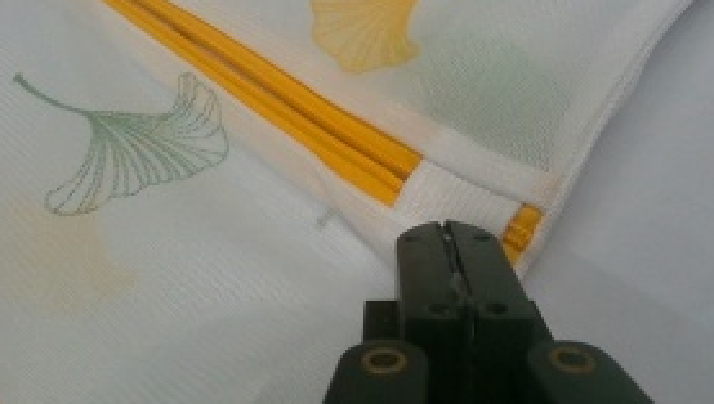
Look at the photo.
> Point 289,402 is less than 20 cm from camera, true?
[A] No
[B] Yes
B
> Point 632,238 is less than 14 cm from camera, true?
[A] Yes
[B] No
A
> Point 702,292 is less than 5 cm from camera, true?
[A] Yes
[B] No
B
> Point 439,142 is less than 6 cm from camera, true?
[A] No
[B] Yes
A
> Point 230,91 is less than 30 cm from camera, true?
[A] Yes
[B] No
A
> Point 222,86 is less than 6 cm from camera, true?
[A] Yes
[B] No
B
